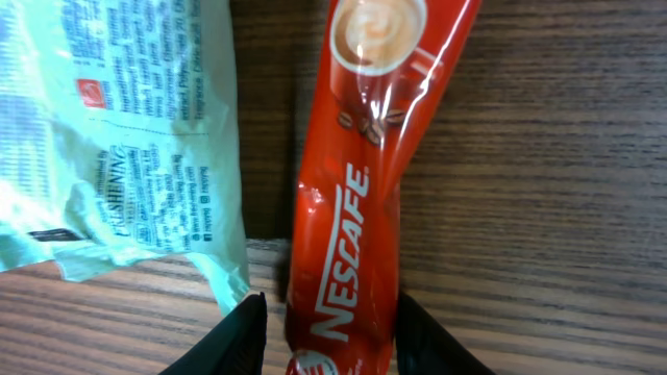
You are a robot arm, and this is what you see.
range to the surface at x=485, y=178 (cm) ... 8
depth of the surface at x=515, y=190 (cm) ... 8
the surface at x=203, y=182 camera range (cm) ... 7
